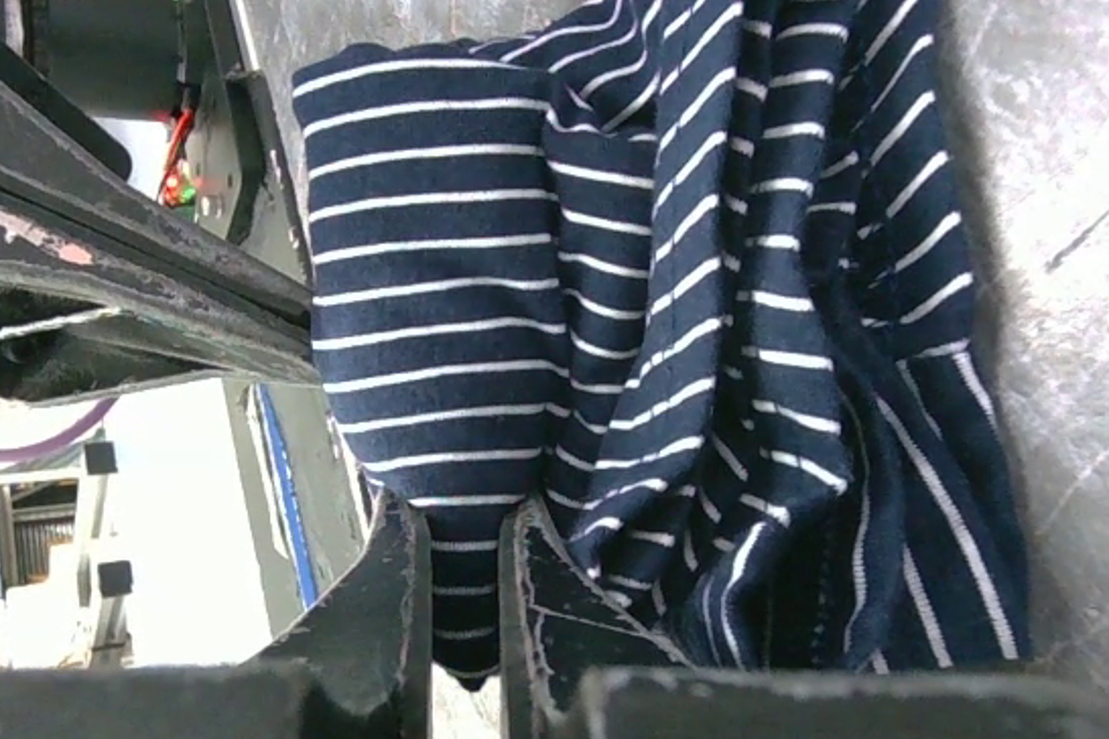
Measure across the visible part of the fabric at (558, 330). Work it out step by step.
Physical size ≈ 8.5 cm
Edges: (319, 368), (970, 267)
Size in the image = √((970 − 319)² + (368 − 267)²) = 659 px
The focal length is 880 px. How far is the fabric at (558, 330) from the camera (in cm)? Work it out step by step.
Distance from the camera = focal length × physical size / size in the image = 880 × 8.5 / 659 = 11.4 cm
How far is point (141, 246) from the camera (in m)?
0.135
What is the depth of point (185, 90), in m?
0.367
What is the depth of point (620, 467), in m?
0.120
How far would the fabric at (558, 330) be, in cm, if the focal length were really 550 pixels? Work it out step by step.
Distance from the camera = focal length × physical size / size in the image = 550 × 8.5 / 659 = 7.1 cm
